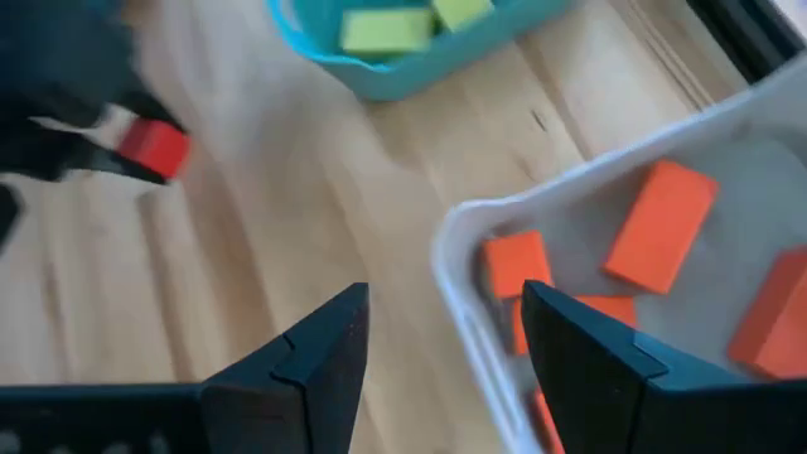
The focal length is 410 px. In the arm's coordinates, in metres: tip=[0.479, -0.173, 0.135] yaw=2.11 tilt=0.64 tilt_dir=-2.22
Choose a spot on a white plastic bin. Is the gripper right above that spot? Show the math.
White plastic bin: pixel (763, 114)
Where the gripper would land: (494, 312)
Error right in the picture ≈ 0.138 m
Error up in the picture ≈ 0.094 m
Picture right, in the arm's axes = (cos(yaw), sin(yaw)) = (cos(2.11), sin(2.11)) = (-0.513, 0.858)
Picture up, in the arm's axes = (-sin(yaw), cos(yaw)) = (-0.858, -0.513)
Move = error right × picture right + error up × picture up = 0.138 × (-0.513, 0.858) + 0.094 × (-0.858, -0.513) = (-0.151, 0.070) m
Target = tip + move = (0.479, -0.173) + (-0.151, 0.070) = (0.328, -0.103) m
Distance to move = √((-0.151)² + 0.070²) = 0.166 m
Lined up (within 0.02 m)? 0.166 ≥ 0.02, so no
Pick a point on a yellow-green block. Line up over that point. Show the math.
Yellow-green block: pixel (391, 30)
Where the gripper would land: (494, 312)
Error right in the picture ≈ -0.056 m
Error up in the picture ≈ 0.181 m
Picture right, in the arm's axes = (cos(yaw), sin(yaw)) = (cos(2.11), sin(2.11)) = (-0.513, 0.858)
Picture up, in the arm's axes = (-sin(yaw), cos(yaw)) = (-0.858, -0.513)
Move = error right × picture right + error up × picture up = -0.056 × (-0.513, 0.858) + 0.181 × (-0.858, -0.513) = (-0.127, -0.141) m
Target = tip + move = (0.479, -0.173) + (-0.127, -0.141) = (0.352, -0.314) m
Distance to move = √((-0.127)² + (-0.141)²) = 0.190 m
Already lined up (within 0.02 m)? 0.190 ≥ 0.02, so no
